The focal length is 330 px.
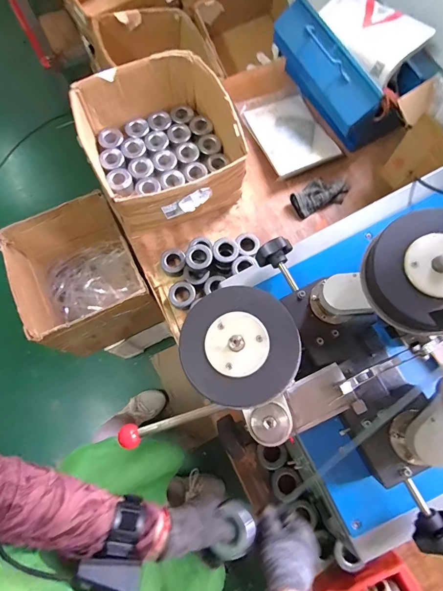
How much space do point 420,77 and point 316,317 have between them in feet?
2.254

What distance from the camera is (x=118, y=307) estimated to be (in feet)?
2.656

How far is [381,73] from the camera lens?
2.387ft

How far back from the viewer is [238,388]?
359mm

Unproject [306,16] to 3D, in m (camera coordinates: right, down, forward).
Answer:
(0.198, -0.646, 0.768)

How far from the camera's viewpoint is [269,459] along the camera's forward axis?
664mm

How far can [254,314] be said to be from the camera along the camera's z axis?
37.0 cm

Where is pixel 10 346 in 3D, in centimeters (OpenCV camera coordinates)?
(-87.4, 21.2, 137.3)

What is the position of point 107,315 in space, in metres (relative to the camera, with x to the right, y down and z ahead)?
(-0.282, 0.050, 0.819)

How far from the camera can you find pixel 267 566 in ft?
1.343

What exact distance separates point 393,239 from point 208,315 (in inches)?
8.91

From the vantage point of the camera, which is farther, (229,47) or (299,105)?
(229,47)

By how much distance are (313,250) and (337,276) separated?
161 millimetres

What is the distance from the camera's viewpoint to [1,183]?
5.429 ft

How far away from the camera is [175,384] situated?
4.307 feet

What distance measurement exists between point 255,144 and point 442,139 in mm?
431

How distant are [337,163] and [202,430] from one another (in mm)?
1020

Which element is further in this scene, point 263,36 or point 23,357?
point 23,357

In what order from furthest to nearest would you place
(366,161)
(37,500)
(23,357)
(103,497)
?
(23,357), (366,161), (103,497), (37,500)

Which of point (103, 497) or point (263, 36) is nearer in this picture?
point (103, 497)

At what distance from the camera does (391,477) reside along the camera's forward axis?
17.92 inches

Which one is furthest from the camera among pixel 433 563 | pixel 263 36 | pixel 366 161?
pixel 263 36

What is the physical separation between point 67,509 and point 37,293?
750 mm
